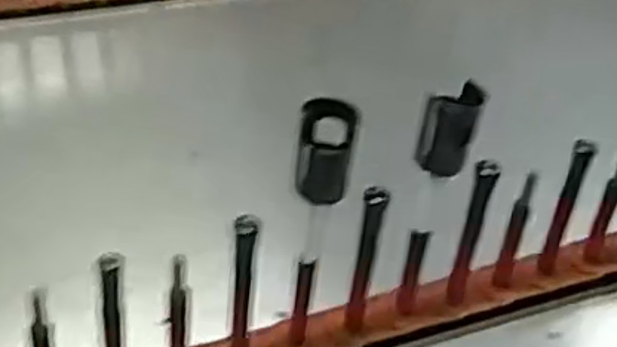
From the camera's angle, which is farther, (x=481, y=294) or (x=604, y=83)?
(x=604, y=83)

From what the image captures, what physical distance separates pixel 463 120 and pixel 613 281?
323 millimetres

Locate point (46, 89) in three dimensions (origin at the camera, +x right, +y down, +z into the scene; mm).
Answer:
(-364, -117, 1230)

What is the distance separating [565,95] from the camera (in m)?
1.435

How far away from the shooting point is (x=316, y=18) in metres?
1.325

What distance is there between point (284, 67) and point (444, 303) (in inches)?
24.97

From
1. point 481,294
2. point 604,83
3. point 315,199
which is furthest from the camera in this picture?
point 604,83

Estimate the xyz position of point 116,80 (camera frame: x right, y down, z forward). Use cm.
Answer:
(-27.2, -13.1, 125.3)

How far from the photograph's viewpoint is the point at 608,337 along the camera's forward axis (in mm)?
833

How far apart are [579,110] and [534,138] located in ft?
0.289

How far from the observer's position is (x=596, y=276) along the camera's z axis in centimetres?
85.6

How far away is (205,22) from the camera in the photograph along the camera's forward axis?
127.1 centimetres

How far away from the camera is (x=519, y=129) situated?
4.886ft

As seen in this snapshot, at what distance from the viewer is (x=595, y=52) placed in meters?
1.405

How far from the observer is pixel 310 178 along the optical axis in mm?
634

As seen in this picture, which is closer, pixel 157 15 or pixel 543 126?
pixel 157 15

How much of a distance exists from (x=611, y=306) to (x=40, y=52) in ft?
2.597

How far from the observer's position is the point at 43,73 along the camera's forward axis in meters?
1.217

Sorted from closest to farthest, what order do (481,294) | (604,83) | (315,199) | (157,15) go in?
(315,199) → (481,294) → (157,15) → (604,83)

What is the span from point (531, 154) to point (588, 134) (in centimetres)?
10.4

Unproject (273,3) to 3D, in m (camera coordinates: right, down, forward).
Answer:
(-0.051, -0.246, 1.294)

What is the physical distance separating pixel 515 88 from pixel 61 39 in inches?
28.93
